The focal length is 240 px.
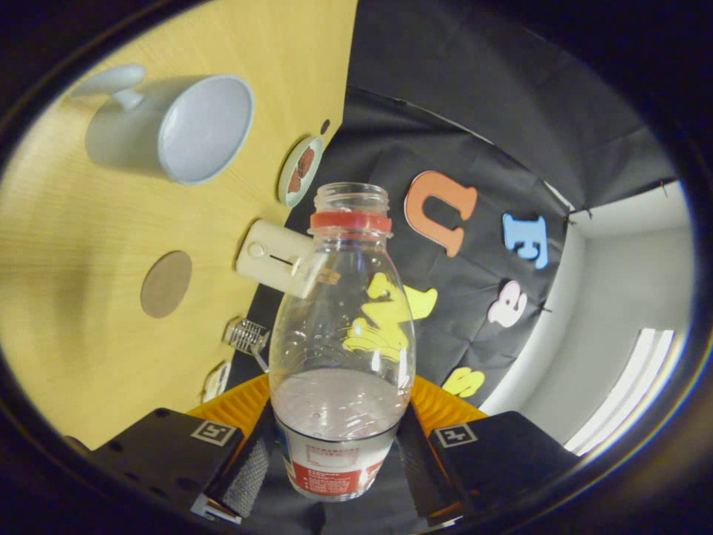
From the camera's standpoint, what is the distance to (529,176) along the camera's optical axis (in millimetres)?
915

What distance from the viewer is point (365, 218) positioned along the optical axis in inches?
3.42

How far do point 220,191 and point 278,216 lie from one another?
31.0 cm

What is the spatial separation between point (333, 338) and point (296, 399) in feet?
0.11

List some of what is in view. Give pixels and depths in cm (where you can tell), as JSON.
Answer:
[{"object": "small cream box", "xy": [272, 257], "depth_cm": 44.1}, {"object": "flat round brown coaster", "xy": [165, 284], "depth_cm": 24.4}, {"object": "clear plastic bottle", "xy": [343, 334]}, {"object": "white ceramic cup", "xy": [176, 130]}]

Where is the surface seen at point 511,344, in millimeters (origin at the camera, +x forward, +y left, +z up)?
(1047, -838, -454)

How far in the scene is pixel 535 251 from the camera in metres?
1.01

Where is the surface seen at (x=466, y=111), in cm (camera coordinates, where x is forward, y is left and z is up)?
(71.6, -46.4, 73.8)

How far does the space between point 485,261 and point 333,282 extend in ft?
3.41

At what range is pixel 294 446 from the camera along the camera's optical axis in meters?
0.07

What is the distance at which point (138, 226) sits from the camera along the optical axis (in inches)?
6.29

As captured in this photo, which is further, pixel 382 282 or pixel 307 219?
pixel 307 219

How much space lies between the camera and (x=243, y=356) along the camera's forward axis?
78.7 cm

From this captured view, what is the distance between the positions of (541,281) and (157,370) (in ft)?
5.09

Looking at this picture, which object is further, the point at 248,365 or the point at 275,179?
the point at 248,365

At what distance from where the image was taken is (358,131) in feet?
2.59

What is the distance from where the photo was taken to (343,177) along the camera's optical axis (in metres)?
0.79

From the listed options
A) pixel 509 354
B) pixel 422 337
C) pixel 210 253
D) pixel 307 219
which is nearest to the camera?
pixel 210 253
